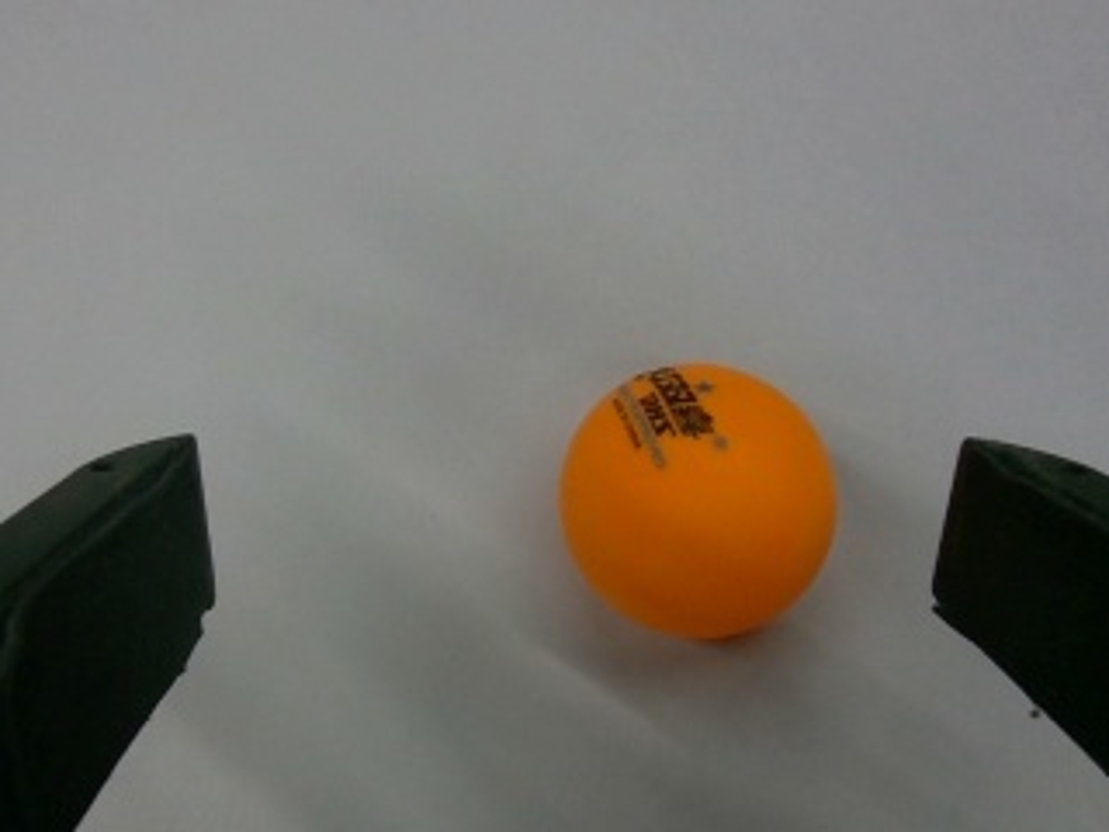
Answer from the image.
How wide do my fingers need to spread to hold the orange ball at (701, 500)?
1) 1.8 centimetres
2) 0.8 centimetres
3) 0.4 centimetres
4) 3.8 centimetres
4
